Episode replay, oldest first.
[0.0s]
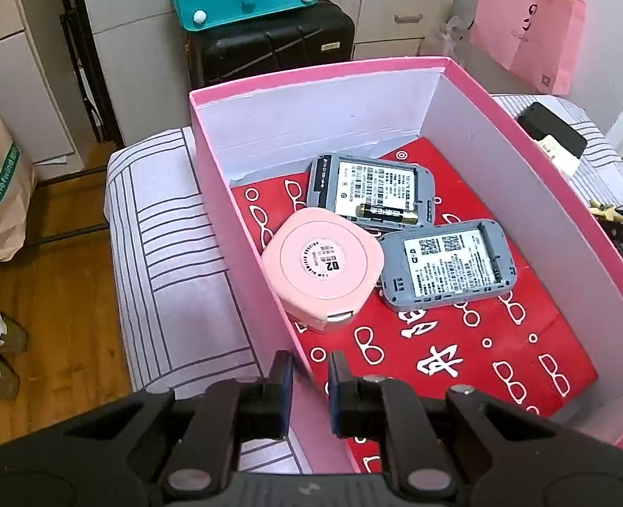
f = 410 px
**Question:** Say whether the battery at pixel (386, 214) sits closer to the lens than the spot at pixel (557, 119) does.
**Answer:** Yes

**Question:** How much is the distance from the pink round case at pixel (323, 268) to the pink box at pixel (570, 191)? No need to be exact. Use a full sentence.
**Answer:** A string stretched from the pink round case at pixel (323, 268) to the pink box at pixel (570, 191) would measure 18 centimeters.

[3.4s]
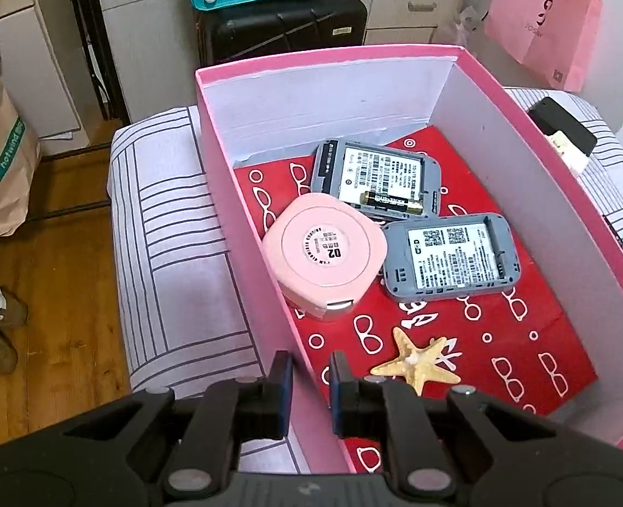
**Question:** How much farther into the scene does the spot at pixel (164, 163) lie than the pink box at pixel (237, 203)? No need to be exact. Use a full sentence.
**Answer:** The range offset of the spot at pixel (164, 163) beyond the pink box at pixel (237, 203) is 13 centimeters.

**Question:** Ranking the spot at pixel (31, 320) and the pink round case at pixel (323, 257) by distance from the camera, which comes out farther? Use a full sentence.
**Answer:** Seen from the camera, of the spot at pixel (31, 320) and the pink round case at pixel (323, 257) the further one is the spot at pixel (31, 320).

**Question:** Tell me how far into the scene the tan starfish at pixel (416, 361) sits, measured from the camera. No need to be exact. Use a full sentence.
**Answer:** From where the picture was taken, the tan starfish at pixel (416, 361) is about 24 centimeters away.

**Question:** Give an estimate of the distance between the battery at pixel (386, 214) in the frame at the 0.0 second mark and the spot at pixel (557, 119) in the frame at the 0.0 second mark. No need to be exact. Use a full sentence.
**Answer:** The vector from the battery at pixel (386, 214) in the frame at the 0.0 second mark to the spot at pixel (557, 119) in the frame at the 0.0 second mark has a length of 33 centimeters.

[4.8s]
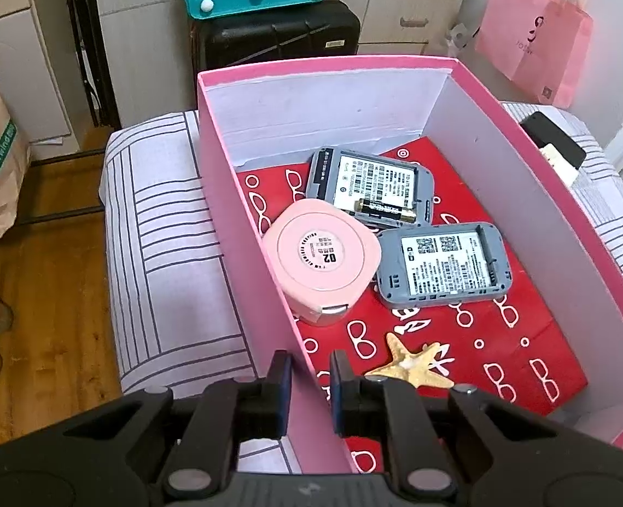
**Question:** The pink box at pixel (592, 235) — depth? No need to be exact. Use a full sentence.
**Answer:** The camera sees the pink box at pixel (592, 235) at a depth of 23 centimeters.

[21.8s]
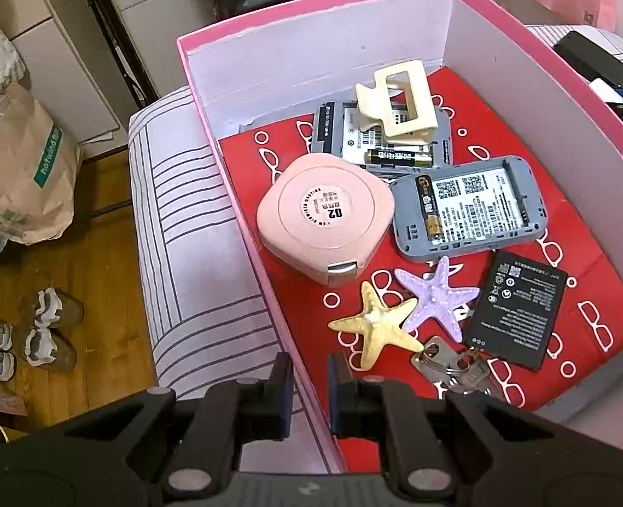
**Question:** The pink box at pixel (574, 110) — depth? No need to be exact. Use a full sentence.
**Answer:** The z-distance from the camera to the pink box at pixel (574, 110) is 20 centimeters.

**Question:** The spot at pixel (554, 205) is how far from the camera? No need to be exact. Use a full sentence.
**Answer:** Relative to the camera, the spot at pixel (554, 205) sits at a depth of 24 centimeters.

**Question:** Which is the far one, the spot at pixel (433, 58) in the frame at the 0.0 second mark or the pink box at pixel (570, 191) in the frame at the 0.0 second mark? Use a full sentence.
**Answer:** Checking the spot at pixel (433, 58) in the frame at the 0.0 second mark against the pink box at pixel (570, 191) in the frame at the 0.0 second mark, the farther from the camera turns out to be the spot at pixel (433, 58) in the frame at the 0.0 second mark.

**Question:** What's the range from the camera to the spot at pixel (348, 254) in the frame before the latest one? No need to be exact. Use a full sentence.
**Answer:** The spot at pixel (348, 254) in the frame before the latest one sits 27 centimeters from the camera.

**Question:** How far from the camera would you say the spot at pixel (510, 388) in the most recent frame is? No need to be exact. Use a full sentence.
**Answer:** The spot at pixel (510, 388) in the most recent frame sits 20 centimeters from the camera.

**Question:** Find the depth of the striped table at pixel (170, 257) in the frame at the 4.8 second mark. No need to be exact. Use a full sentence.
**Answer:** The camera sees the striped table at pixel (170, 257) in the frame at the 4.8 second mark at a depth of 28 centimeters.

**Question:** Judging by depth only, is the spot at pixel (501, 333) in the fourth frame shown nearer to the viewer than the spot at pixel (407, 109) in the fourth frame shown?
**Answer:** Yes

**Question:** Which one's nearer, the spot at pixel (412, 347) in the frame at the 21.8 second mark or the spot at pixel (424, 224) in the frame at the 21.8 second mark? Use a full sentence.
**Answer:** Between the spot at pixel (412, 347) in the frame at the 21.8 second mark and the spot at pixel (424, 224) in the frame at the 21.8 second mark, the one closer to the camera is the spot at pixel (412, 347) in the frame at the 21.8 second mark.

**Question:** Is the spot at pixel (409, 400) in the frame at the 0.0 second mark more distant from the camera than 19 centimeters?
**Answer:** No

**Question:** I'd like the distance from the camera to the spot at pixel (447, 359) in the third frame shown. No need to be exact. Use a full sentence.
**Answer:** In camera coordinates, the spot at pixel (447, 359) in the third frame shown has a depth of 26 centimeters.

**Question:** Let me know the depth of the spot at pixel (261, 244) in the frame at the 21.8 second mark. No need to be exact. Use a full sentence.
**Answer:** The spot at pixel (261, 244) in the frame at the 21.8 second mark is at a depth of 26 centimeters.

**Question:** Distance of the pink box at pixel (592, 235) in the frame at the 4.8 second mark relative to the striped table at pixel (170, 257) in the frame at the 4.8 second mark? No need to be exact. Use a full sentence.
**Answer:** The direct distance between the striped table at pixel (170, 257) in the frame at the 4.8 second mark and the pink box at pixel (592, 235) in the frame at the 4.8 second mark works out to 29 centimeters.

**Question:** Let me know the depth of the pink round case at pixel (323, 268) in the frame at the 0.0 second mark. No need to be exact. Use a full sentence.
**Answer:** The distance between the lens and the pink round case at pixel (323, 268) in the frame at the 0.0 second mark is 26 centimeters.

